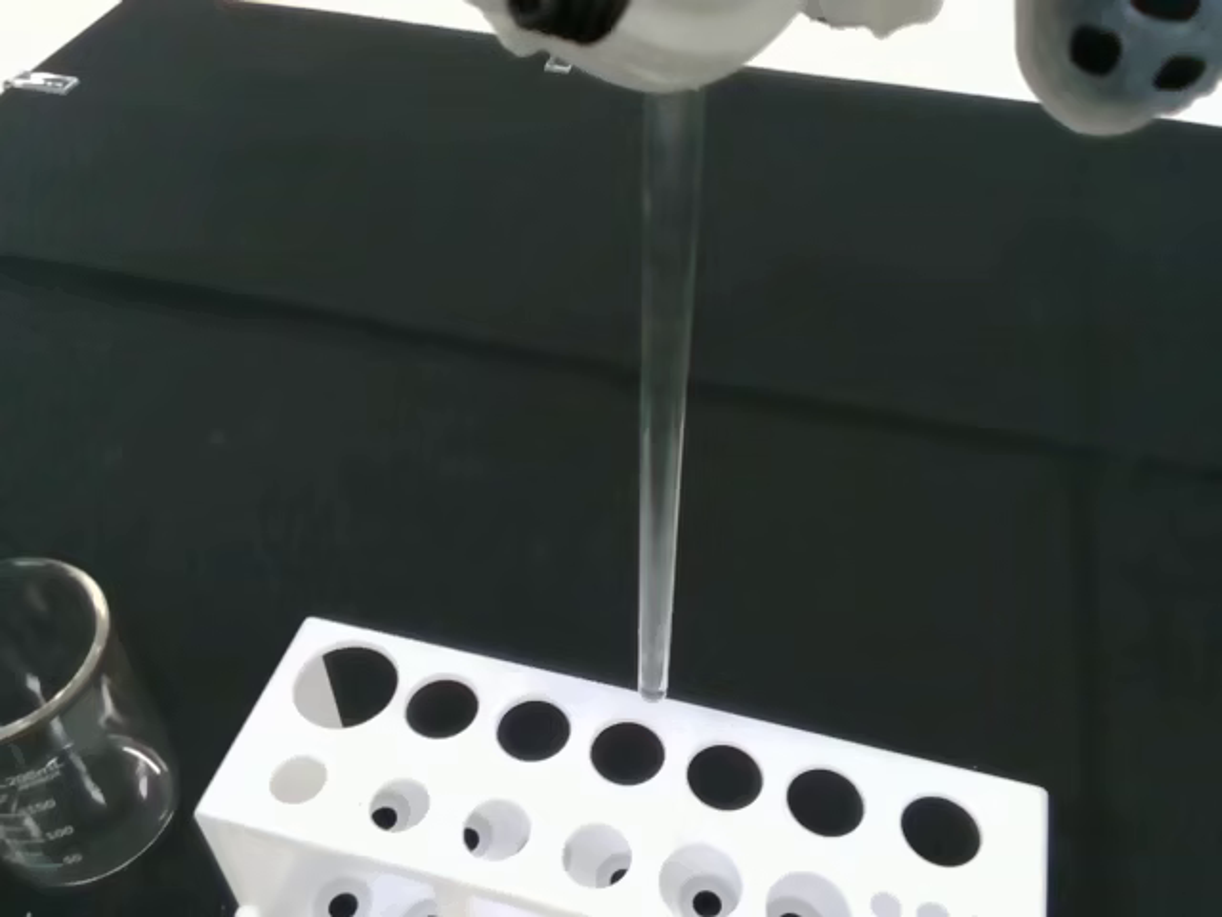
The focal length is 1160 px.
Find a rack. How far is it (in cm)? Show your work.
Pixel: (629, 784)
Endpoints: (220, 767), (957, 767)
Size in pixels = 957 - 220 = 737 px
Real size ≈ 21.2 cm
Depth = focal length * real size / size in pixels = 1160 * 21.2 / 737 = 33.4 cm
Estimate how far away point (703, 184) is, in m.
0.72
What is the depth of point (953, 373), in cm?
59.2
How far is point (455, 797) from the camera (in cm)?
33.3
